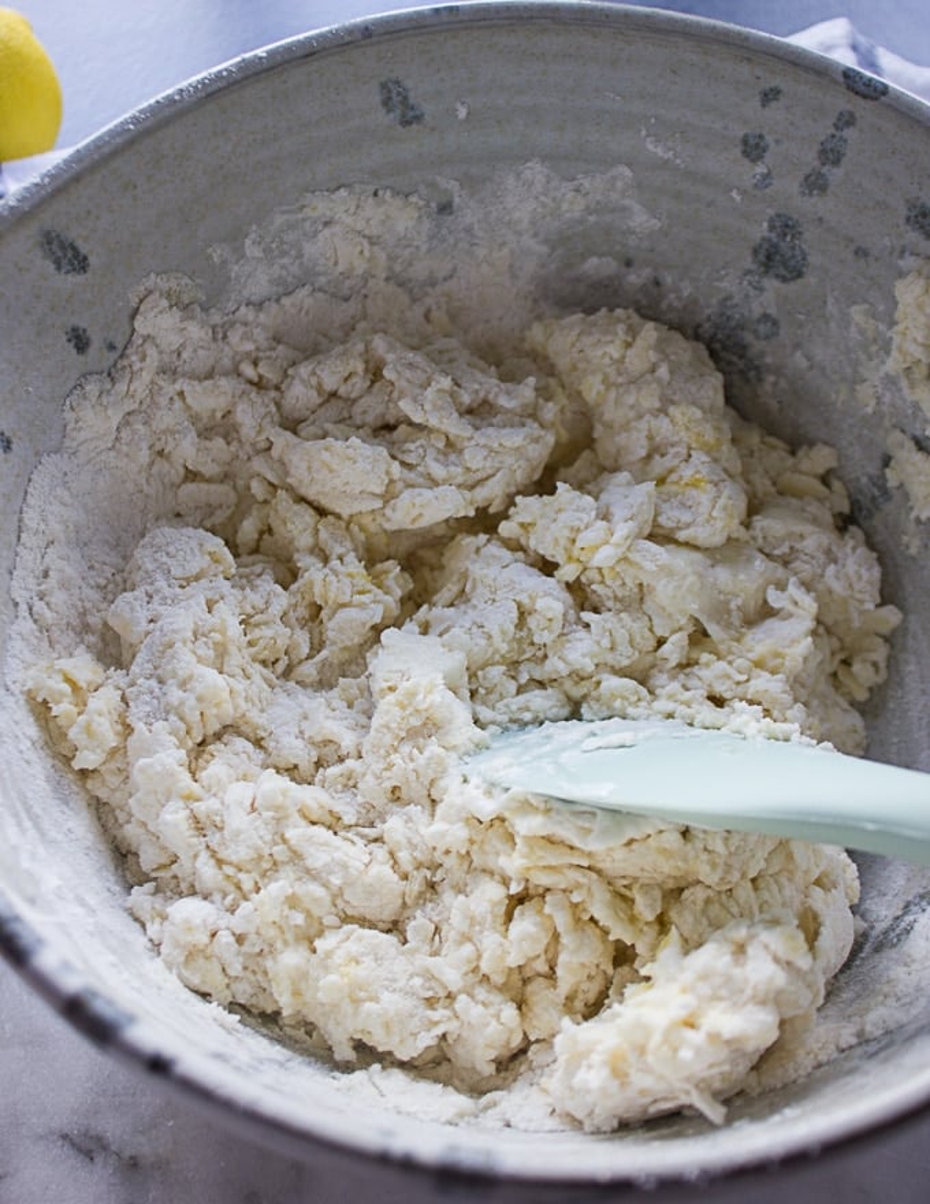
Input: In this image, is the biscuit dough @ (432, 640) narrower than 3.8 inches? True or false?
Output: False.
